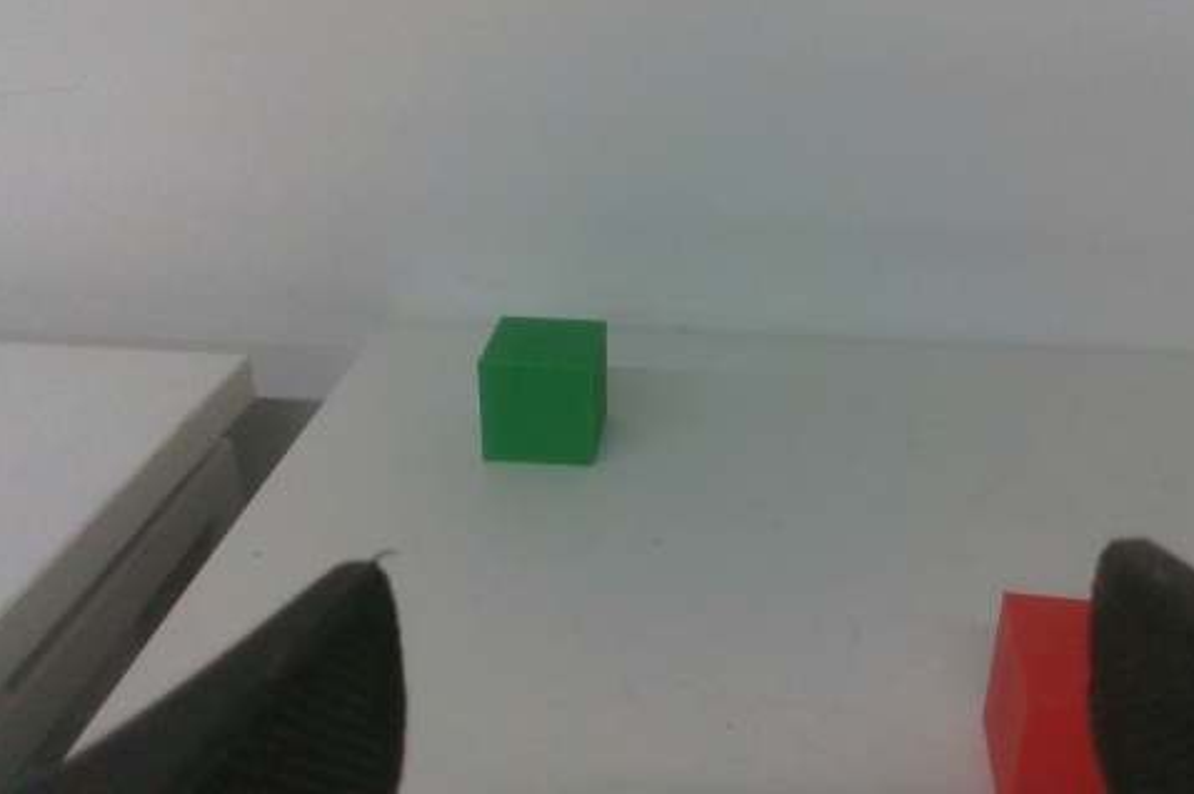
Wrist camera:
Operator: To put a marker next to the red cube seen at (1037, 697) on the side nearest the green cube seen at (543, 360), should it go on the right or left of the red cube seen at (1037, 697) in the photo?
Robot: left
Operator: In a pixel editor, which arrow, left or right, would you hold to drag a marker placed on the green cube seen at (543, 360) over to the red cube seen at (1037, 697)?
Robot: right
Operator: If something moved straight from the lens to each object at the same pace, which trip, to the red cube seen at (1037, 697) or the green cube seen at (543, 360), would be quicker?
Robot: the red cube
